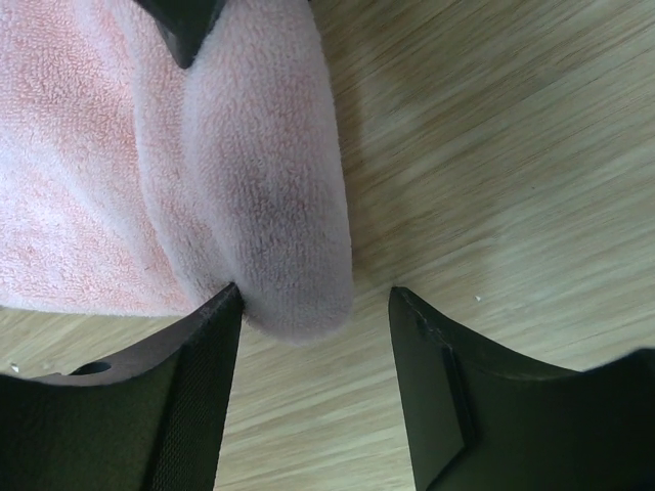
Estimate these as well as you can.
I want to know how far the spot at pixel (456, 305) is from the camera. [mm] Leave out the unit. 147
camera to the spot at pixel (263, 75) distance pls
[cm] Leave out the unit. 10.0
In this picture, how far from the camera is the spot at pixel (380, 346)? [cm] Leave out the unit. 16.1
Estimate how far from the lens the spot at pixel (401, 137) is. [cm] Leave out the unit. 13.2
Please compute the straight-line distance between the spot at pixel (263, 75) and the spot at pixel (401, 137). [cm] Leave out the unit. 5.2
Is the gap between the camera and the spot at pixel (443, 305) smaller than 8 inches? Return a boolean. True
